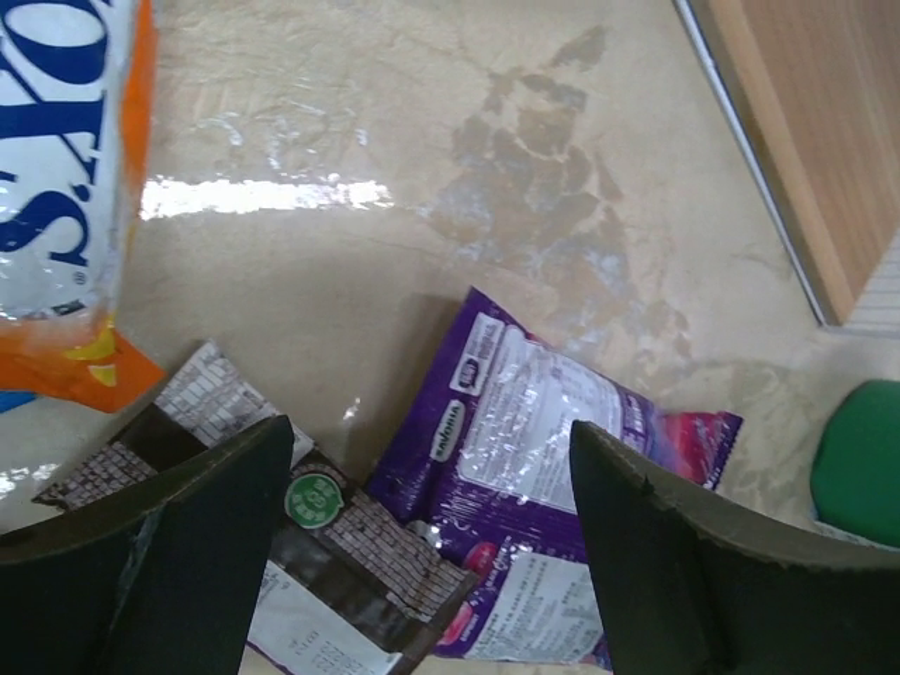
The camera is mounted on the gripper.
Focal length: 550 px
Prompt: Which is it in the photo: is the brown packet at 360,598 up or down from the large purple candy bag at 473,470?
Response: down

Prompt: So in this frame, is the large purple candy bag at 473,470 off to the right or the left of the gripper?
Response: right

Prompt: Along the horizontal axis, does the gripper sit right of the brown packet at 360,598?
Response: Yep.

